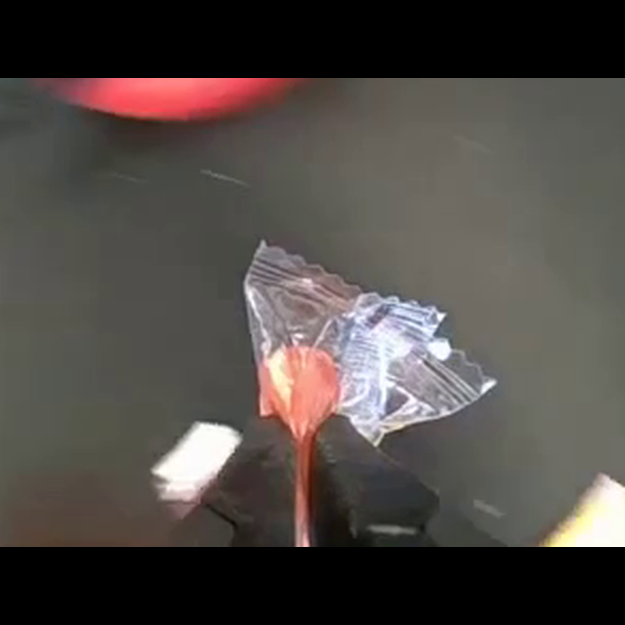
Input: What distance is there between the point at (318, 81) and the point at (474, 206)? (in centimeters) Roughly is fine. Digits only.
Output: 7
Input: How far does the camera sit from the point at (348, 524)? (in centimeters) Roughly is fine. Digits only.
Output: 8
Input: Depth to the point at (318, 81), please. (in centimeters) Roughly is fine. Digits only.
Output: 25
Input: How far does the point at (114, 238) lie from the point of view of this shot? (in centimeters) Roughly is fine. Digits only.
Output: 25
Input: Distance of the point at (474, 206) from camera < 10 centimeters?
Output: no
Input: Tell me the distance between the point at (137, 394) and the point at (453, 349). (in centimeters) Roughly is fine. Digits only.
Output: 11
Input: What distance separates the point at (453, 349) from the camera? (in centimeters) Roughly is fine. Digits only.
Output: 24
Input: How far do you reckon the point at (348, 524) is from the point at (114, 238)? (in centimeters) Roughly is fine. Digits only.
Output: 20
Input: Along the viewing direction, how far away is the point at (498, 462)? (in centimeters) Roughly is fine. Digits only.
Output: 24
